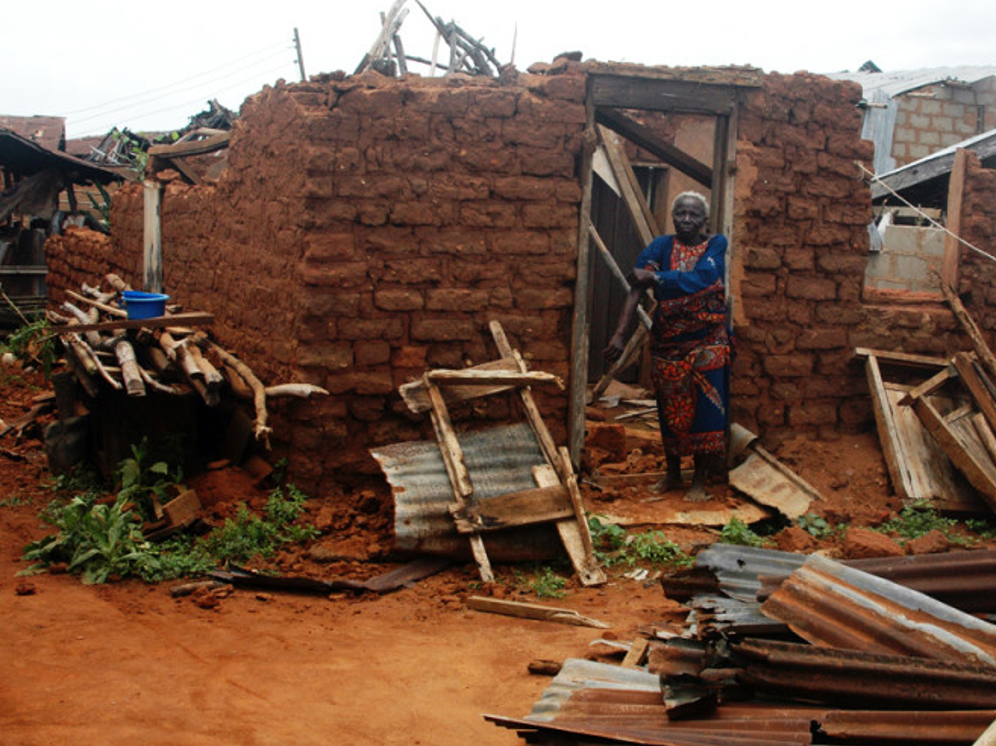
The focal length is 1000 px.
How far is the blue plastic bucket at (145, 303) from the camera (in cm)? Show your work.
Edges: (121, 297), (169, 297)
Actual size ≈ 32.2 cm
Size in the image = 169 - 121 = 48 px
Depth = focal length * actual size / size in the image = 1000 * 32.2 / 48 = 670.8 cm
